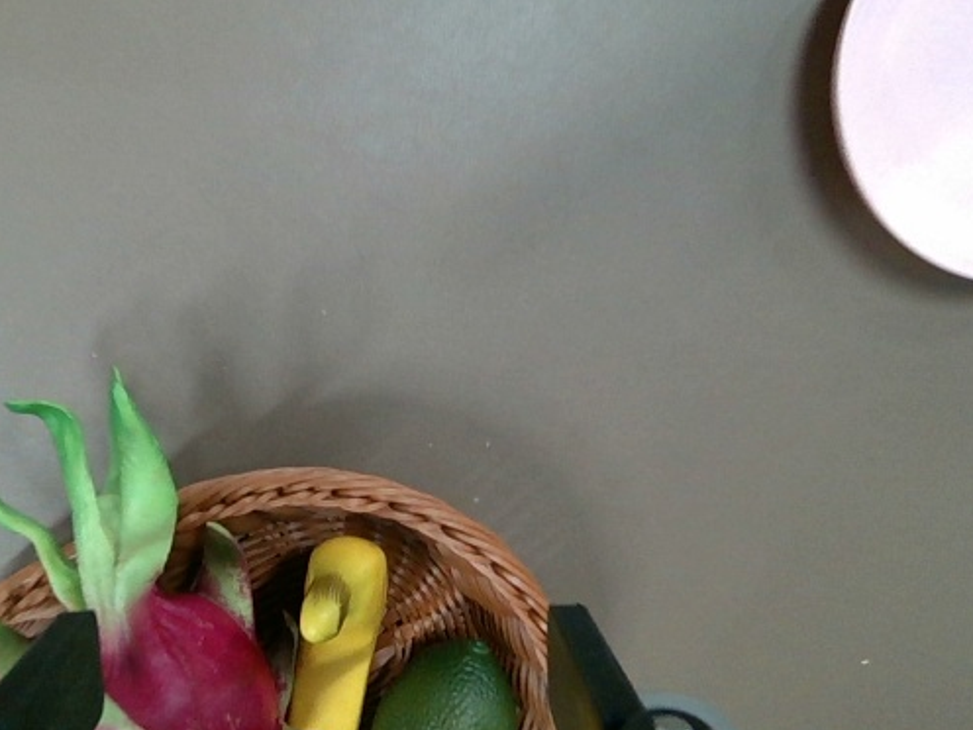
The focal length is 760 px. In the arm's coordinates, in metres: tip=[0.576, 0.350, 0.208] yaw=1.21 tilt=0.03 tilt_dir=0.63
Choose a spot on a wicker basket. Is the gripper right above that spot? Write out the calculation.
Wicker basket: pixel (330, 495)
Where the gripper would land: (336, 408)
Error right in the image ≈ -0.003 m
Error up in the image ≈ -0.023 m
Image right, in the arm's axes = (cos(yaw), sin(yaw)) = (cos(1.21), sin(1.21)) = (0.353, 0.936)
Image up, in the arm's axes = (-sin(yaw), cos(yaw)) = (-0.936, 0.353)
Move = error right × image right + error up × image up = -0.003 × (0.353, 0.936) + (-0.023) × (-0.936, 0.353) = (0.020, -0.011) m
Goal = tip + move = (0.576, 0.350) + (0.020, -0.011) = (0.596, 0.339) m
Distance to move = √(0.020² + (-0.011)²) = 0.023 m
Lined up (within 0.02 m)? 0.023 ≥ 0.02, so no
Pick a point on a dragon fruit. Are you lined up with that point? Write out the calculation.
Dragon fruit: pixel (185, 676)
Where the gripper would land: (336, 408)
Error right in the image ≈ -0.056 m
Error up in the image ≈ -0.077 m
Image right, in the arm's axes = (cos(yaw), sin(yaw)) = (cos(1.21), sin(1.21)) = (0.353, 0.936)
Image up, in the arm's axes = (-sin(yaw), cos(yaw)) = (-0.936, 0.353)
Move = error right × image right + error up × image up = -0.056 × (0.353, 0.936) + (-0.077) × (-0.936, 0.353) = (0.052, -0.080) m
Goal = tip + move = (0.576, 0.350) + (0.052, -0.080) = (0.628, 0.270) m
Distance to move = √(0.052² + (-0.080)²) = 0.095 m
Lined up (within 0.02 m)? 0.095 ≥ 0.02, so no
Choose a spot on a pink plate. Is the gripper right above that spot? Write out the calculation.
Pink plate: pixel (942, 85)
Where the gripper would land: (336, 408)
Error right in the image ≈ 0.296 m
Error up in the image ≈ 0.153 m
Image right, in the arm's axes = (cos(yaw), sin(yaw)) = (cos(1.21), sin(1.21)) = (0.353, 0.936)
Image up, in the arm's axes = (-sin(yaw), cos(yaw)) = (-0.936, 0.353)
Move = error right × image right + error up × image up = 0.296 × (0.353, 0.936) + 0.153 × (-0.936, 0.353) = (-0.039, 0.331) m
Goal = tip + move = (0.576, 0.350) + (-0.039, 0.331) = (0.537, 0.681) m
Distance to move = √((-0.039)² + 0.331²) = 0.333 m
Lined up (within 0.02 m)? 0.333 ≥ 0.02, so no
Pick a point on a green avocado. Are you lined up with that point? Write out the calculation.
Green avocado: pixel (444, 727)
Where the gripper would land: (336, 408)
Error right in the image ≈ 0.044 m
Error up in the image ≈ -0.126 m
Image right, in the arm's axes = (cos(yaw), sin(yaw)) = (cos(1.21), sin(1.21)) = (0.353, 0.936)
Image up, in the arm's axes = (-sin(yaw), cos(yaw)) = (-0.936, 0.353)
Move = error right × image right + error up × image up = 0.044 × (0.353, 0.936) + (-0.126) × (-0.936, 0.353) = (0.133, -0.003) m
Goal = tip + move = (0.576, 0.350) + (0.133, -0.003) = (0.709, 0.347) m
Distance to move = √(0.133² + (-0.003)²) = 0.133 m
Lined up (within 0.02 m)? 0.133 ≥ 0.02, so no
